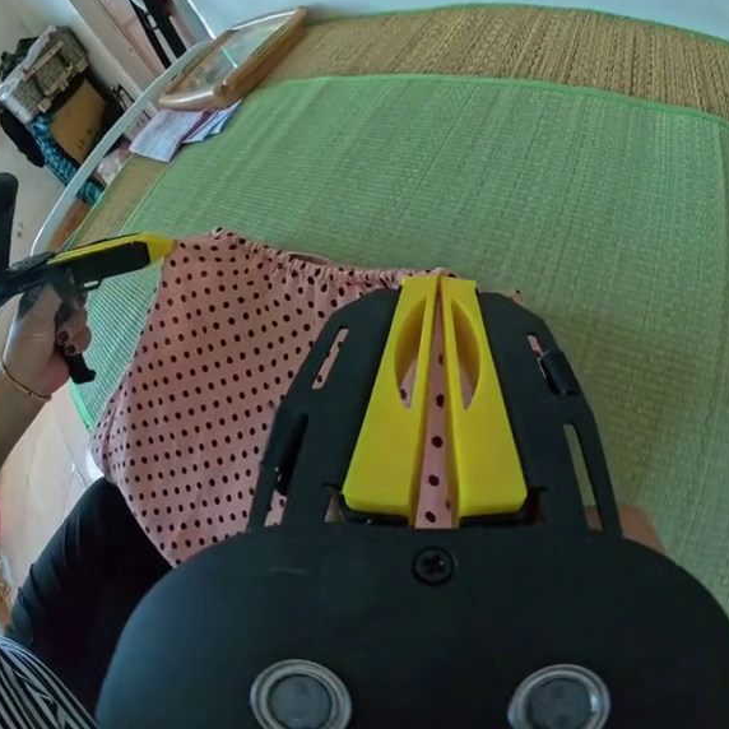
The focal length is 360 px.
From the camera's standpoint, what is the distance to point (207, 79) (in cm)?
86.8

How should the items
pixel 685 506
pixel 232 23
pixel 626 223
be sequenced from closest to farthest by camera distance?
1. pixel 685 506
2. pixel 626 223
3. pixel 232 23

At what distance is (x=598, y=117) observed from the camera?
38.5 centimetres

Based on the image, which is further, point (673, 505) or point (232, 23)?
point (232, 23)

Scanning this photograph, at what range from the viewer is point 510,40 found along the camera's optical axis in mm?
496

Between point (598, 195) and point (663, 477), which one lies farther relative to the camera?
point (598, 195)

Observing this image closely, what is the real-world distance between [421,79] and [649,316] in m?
0.621

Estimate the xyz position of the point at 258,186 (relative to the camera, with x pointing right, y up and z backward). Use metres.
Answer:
(-0.229, 0.344, -0.657)

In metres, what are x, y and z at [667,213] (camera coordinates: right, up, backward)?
(0.386, 0.181, -0.319)

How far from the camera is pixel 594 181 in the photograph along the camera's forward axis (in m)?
0.373

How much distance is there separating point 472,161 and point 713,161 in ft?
1.259

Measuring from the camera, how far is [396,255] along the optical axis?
0.475m

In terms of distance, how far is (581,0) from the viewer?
1.344 ft

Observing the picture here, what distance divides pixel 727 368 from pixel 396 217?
1.581ft

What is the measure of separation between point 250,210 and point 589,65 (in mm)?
717

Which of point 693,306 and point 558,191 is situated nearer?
point 693,306

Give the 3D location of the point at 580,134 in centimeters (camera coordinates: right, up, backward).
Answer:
(31.9, 34.1, -39.4)

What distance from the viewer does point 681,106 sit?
1.043 ft

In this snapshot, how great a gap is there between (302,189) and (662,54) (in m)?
0.776

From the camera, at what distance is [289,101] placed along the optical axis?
720mm

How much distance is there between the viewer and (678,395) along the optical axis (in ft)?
0.932

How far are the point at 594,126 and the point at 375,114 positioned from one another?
0.412 metres

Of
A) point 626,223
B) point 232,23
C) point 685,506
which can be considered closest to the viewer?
point 685,506
